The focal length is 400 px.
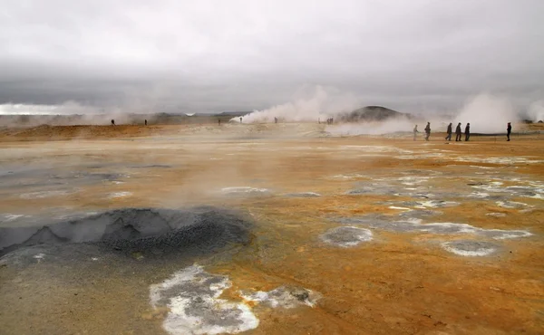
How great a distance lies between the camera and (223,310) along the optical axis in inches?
142

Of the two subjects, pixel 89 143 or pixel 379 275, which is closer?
pixel 379 275

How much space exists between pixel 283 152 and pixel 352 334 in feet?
57.3

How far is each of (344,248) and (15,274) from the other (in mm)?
3837

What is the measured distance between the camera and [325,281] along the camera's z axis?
13.9 ft

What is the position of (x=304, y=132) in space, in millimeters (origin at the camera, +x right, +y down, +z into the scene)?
(3610, -3915, 45188)

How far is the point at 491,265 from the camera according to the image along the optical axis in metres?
4.55

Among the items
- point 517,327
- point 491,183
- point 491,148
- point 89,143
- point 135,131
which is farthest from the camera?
point 135,131

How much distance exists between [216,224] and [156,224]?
3.94 feet

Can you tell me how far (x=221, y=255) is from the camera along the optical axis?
510 centimetres

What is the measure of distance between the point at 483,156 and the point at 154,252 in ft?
53.7

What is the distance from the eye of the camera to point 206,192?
9.17 metres

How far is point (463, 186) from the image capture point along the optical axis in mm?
9742

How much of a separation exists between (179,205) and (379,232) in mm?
3864

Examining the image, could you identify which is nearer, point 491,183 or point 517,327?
point 517,327

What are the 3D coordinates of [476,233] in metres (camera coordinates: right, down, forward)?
(2.93, 0.94, 5.78)

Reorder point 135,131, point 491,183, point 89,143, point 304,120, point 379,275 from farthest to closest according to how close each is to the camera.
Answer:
point 304,120, point 135,131, point 89,143, point 491,183, point 379,275

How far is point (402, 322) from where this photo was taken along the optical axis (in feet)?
11.1

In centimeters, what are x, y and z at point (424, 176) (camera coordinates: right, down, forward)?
(439, 25, 1157)

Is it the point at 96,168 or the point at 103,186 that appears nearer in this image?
the point at 103,186

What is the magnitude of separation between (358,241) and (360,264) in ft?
2.98

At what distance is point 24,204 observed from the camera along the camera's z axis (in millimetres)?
8070

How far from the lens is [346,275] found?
4.36m
